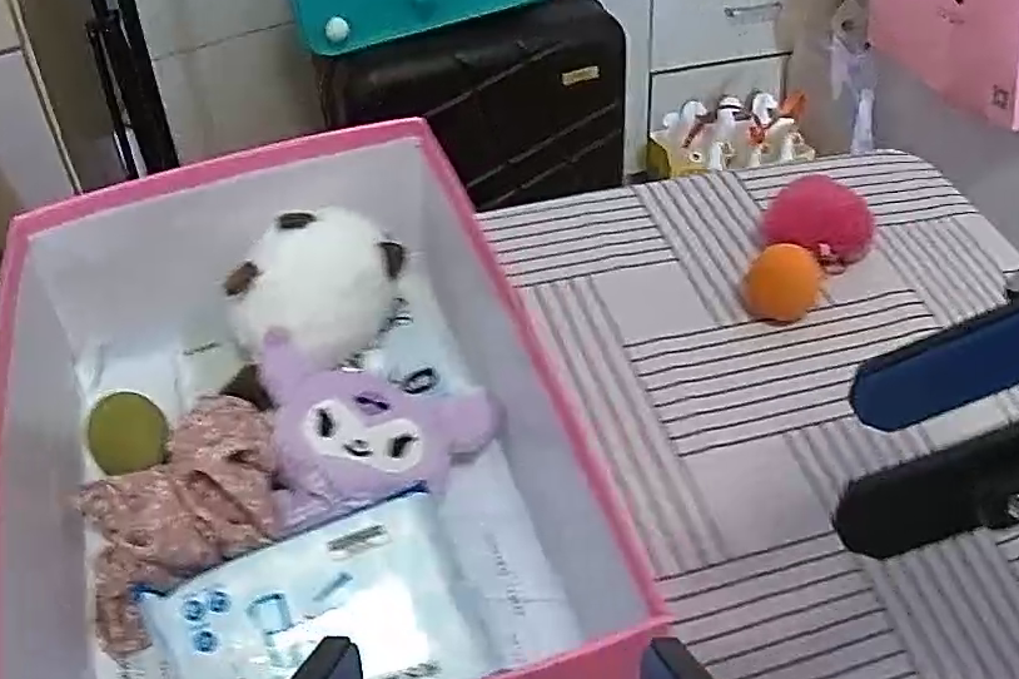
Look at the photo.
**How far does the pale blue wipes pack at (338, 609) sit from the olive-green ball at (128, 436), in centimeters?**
14.2 cm.

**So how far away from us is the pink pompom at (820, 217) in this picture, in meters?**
0.500 m.

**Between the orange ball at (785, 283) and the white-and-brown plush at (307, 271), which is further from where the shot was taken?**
The orange ball.

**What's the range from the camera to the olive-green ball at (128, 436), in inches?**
16.1 in.

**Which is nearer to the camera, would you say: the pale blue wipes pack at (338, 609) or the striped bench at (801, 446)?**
The pale blue wipes pack.

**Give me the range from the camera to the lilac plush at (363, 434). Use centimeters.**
38.3 cm.

